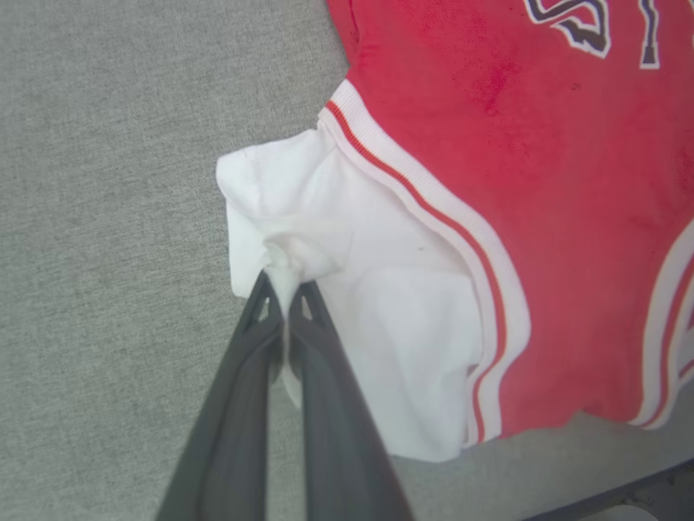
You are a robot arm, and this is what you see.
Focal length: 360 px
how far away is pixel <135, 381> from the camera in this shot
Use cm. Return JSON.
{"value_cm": 13.5}
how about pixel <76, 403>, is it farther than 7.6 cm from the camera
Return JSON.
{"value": true}
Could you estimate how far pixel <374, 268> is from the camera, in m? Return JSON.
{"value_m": 0.142}
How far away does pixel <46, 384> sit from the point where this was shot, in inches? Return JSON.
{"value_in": 5.1}
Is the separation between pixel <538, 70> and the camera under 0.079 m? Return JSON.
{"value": false}
